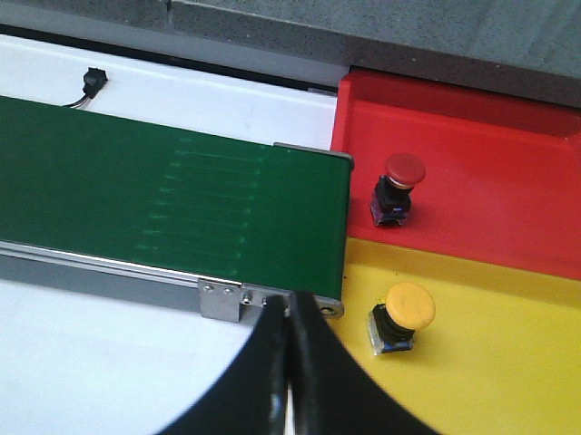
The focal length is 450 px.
Width of the red button located at (404, 171) please. (in inches) Leave out the unit. Answer: 1.4
Which is farther away in this picture, the red tray located at (481, 136) or the yellow tray located at (490, 391)? Answer: red tray
